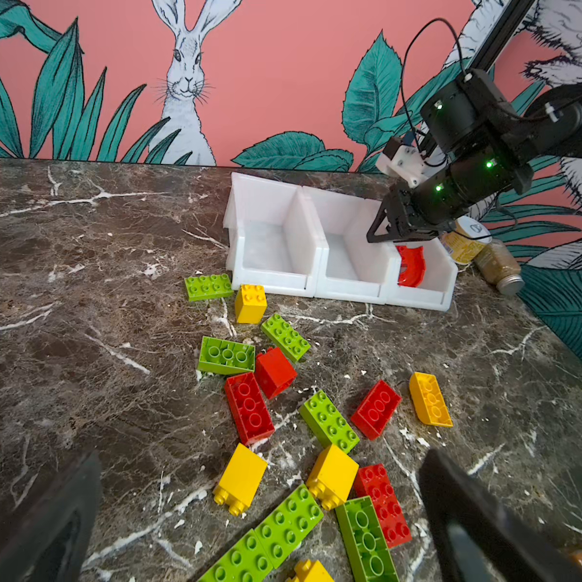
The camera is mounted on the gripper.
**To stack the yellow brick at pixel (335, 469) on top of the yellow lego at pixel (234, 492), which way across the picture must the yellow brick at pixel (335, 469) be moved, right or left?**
left

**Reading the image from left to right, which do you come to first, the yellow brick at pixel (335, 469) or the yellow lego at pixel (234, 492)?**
the yellow lego

